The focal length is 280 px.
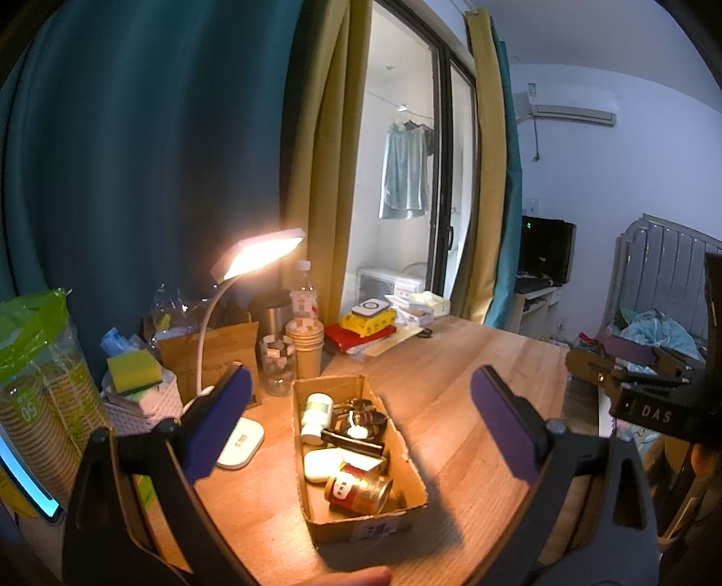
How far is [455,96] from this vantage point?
1.42 metres

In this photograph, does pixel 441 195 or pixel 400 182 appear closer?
pixel 441 195

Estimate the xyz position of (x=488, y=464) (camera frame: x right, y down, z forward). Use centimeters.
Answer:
(18.9, 25.5, 31.6)

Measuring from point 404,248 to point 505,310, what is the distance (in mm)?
1300

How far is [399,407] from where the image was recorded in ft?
1.52

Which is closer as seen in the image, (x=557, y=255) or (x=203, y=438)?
(x=203, y=438)

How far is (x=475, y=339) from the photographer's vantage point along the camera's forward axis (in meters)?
0.72

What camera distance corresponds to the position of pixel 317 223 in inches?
23.72

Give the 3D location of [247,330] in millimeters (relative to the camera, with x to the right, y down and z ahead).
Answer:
(-165, 57, 384)

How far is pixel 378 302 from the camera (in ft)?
2.37

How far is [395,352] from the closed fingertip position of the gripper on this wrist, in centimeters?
55.0

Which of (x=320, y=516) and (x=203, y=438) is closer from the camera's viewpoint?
(x=203, y=438)

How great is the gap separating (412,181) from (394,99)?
2.135 ft

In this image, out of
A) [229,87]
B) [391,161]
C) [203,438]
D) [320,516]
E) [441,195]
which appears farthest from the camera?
[391,161]

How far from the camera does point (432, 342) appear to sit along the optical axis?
0.72m

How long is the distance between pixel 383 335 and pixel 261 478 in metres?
0.47

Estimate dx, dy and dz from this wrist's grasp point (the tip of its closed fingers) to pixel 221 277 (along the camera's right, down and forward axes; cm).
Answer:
(-11.0, -4.6, 7.2)

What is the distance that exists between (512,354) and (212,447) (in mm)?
732

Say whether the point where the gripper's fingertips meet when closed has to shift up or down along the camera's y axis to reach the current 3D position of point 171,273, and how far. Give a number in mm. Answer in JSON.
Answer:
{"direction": "up", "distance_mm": 64}

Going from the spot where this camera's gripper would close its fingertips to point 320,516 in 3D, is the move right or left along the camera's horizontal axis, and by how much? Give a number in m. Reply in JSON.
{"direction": "left", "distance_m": 0.045}

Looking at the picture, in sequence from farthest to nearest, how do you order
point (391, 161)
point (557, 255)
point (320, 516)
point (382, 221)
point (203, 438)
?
1. point (382, 221)
2. point (391, 161)
3. point (557, 255)
4. point (320, 516)
5. point (203, 438)

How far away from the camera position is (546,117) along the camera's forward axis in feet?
5.24

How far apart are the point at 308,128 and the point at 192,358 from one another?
1.547 ft

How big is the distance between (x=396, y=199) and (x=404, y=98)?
801 mm

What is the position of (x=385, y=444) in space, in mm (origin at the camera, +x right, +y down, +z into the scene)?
(35, 205, 330)

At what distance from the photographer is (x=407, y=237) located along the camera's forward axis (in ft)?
7.34

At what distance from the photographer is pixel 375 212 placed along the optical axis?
2430 millimetres
